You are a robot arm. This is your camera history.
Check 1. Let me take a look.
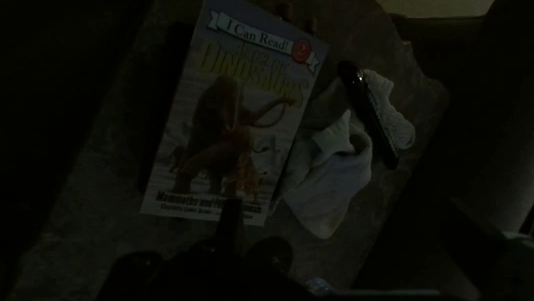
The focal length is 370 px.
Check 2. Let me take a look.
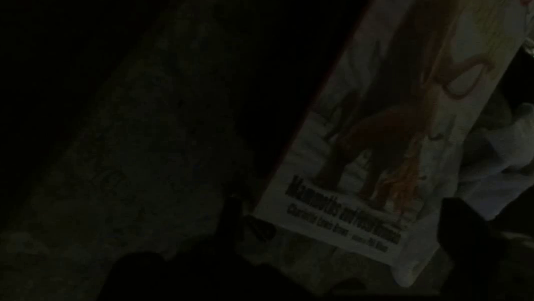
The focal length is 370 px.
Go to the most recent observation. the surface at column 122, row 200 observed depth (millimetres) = 180
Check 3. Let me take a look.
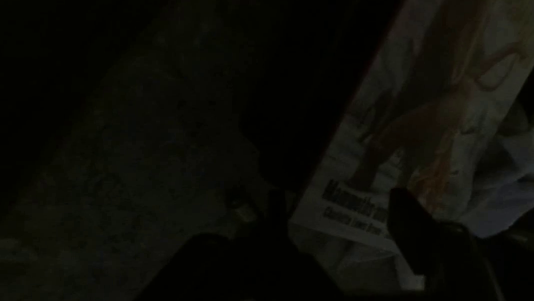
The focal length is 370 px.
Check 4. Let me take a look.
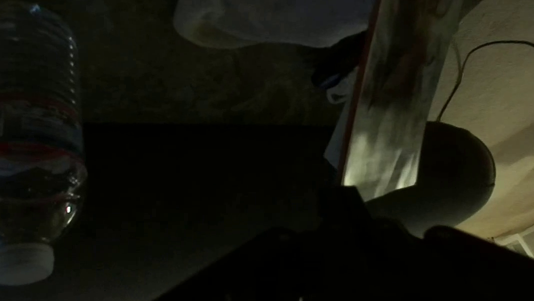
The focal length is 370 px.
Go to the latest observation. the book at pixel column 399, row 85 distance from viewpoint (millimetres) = 179
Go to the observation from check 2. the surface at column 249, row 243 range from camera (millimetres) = 243
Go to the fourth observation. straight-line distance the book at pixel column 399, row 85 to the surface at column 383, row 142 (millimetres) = 29
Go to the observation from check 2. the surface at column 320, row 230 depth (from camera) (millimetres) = 190
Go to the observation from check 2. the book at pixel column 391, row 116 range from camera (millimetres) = 195
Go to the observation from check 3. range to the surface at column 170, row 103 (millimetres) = 168
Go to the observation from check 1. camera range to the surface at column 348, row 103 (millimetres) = 493
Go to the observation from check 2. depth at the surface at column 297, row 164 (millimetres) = 165
